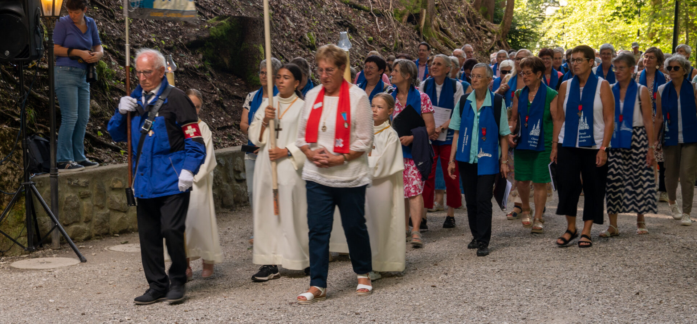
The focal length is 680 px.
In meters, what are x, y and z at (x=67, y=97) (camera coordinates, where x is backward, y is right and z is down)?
(-8.10, -3.33, -0.77)

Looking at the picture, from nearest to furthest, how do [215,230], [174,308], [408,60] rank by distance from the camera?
[174,308] < [215,230] < [408,60]

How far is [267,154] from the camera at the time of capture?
6.04 m

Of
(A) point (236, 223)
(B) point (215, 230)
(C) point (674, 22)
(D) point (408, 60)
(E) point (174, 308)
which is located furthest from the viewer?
(C) point (674, 22)

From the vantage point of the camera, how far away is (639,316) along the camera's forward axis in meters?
4.69

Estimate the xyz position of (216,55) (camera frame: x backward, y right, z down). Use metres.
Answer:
(-13.34, -2.57, -2.09)

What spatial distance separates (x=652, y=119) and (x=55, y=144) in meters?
6.42

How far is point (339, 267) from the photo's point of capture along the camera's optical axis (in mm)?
6445

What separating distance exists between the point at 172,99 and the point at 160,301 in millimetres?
1548

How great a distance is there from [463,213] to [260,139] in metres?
4.35

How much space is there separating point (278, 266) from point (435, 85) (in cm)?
353

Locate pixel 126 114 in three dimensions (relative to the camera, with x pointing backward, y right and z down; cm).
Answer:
(-518, -168, -36)

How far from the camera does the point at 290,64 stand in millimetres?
6074

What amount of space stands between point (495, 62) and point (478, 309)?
33.5 ft

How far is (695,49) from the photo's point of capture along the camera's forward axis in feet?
94.9

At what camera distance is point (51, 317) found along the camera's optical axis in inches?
194

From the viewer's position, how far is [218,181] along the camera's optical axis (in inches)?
387

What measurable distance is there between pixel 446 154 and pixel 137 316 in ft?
15.7

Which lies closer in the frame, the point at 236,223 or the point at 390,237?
the point at 390,237

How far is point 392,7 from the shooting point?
72.9ft

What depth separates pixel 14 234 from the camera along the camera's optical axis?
7.03 m

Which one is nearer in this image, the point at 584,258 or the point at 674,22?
the point at 584,258

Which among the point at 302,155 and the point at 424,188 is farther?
the point at 424,188
